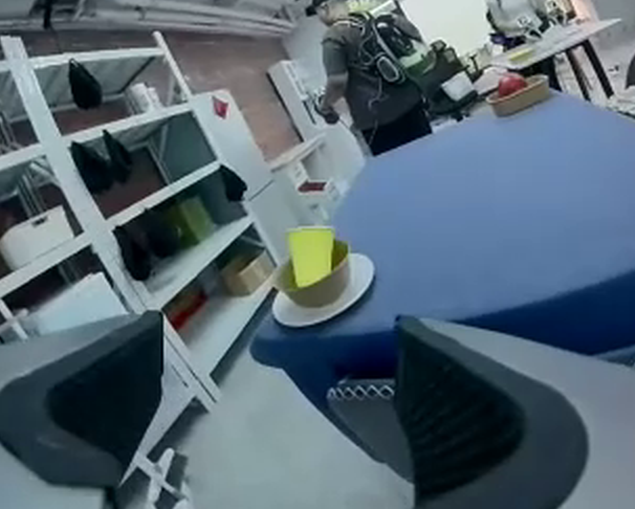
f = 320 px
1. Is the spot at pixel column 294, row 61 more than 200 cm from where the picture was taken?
Yes.
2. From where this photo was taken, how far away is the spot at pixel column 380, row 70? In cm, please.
The depth is 147.1 cm.
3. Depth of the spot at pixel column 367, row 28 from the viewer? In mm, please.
The camera is 1402 mm from the spot at pixel column 367, row 28.
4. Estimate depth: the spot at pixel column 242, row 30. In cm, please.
334.1 cm, roughly.
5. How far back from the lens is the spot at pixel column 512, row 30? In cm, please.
Around 167.2 cm.
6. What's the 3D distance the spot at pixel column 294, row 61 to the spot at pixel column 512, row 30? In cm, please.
~331.7 cm
